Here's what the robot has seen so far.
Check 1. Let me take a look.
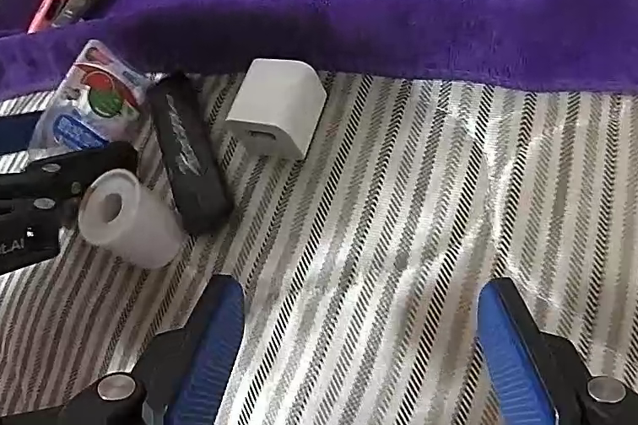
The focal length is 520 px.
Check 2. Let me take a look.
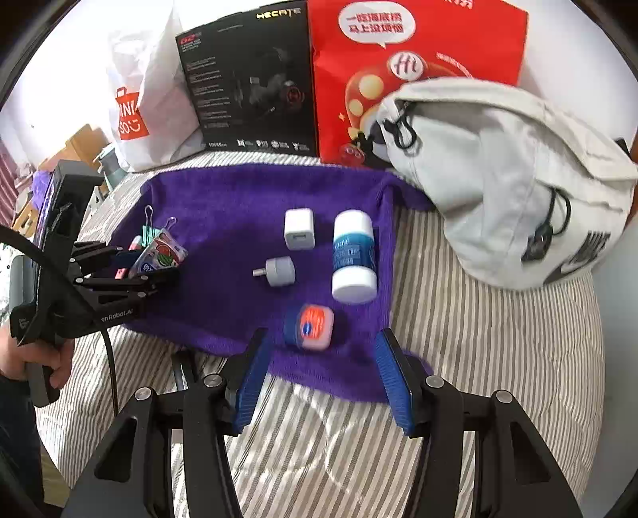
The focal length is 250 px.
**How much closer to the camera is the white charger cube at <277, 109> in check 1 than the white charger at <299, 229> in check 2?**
4.0 cm.

